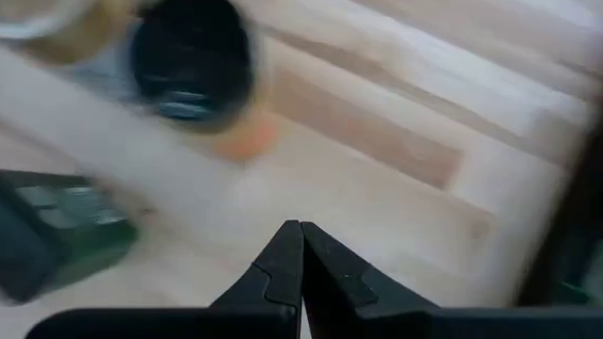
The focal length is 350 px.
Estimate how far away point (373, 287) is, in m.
0.064
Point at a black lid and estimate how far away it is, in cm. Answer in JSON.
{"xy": [190, 50], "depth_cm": 11.1}
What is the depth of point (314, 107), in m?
0.221
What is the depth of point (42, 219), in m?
0.150
